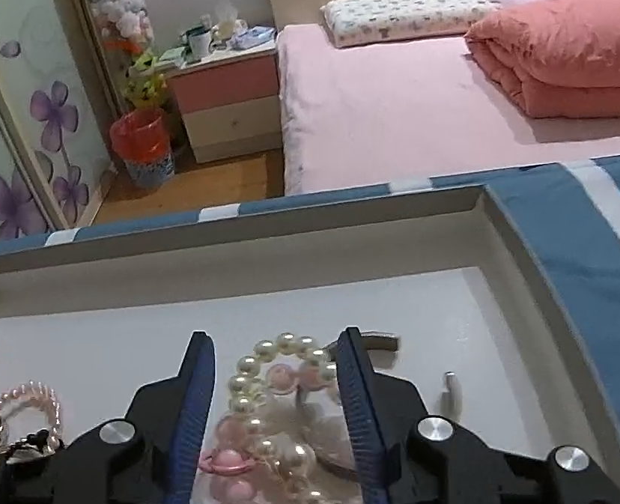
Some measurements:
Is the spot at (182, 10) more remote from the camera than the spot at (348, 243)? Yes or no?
yes
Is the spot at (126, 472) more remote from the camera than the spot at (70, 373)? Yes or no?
no
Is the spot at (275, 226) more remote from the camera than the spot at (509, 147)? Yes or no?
no
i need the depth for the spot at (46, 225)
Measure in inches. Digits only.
58.5
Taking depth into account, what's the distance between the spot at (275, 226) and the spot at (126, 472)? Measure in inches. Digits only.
7.4
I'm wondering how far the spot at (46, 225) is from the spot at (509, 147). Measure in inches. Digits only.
59.4
